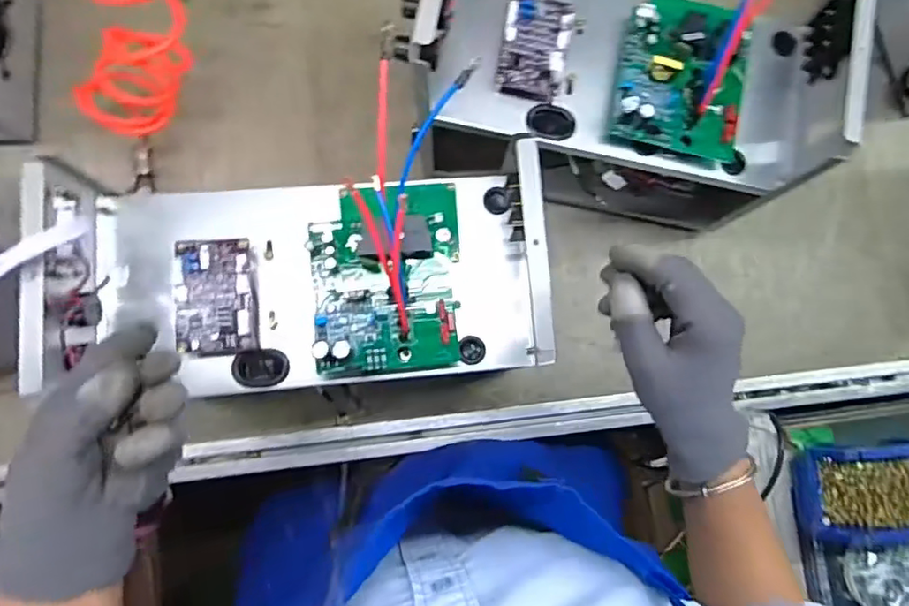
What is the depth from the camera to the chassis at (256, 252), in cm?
49.3
